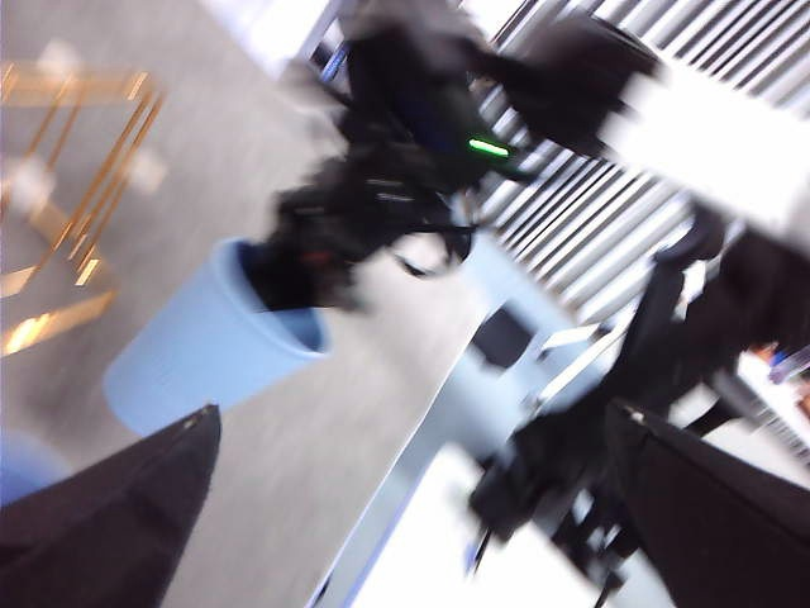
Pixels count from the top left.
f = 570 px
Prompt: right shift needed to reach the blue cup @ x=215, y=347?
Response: No.

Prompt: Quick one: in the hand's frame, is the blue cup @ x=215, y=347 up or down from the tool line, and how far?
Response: Go 68 millimetres down.

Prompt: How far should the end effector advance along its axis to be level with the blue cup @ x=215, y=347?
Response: The blue cup @ x=215, y=347: 189 millimetres.

